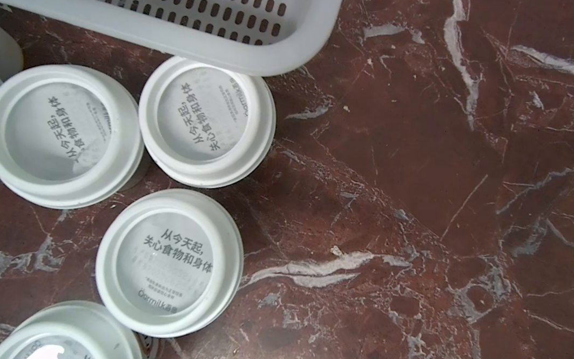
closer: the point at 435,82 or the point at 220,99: point at 220,99
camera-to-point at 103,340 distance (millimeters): 196
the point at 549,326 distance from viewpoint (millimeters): 247
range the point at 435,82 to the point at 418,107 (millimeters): 24
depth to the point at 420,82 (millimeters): 274
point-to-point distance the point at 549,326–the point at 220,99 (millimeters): 276
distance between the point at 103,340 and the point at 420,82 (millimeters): 255
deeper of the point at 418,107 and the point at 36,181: point at 418,107
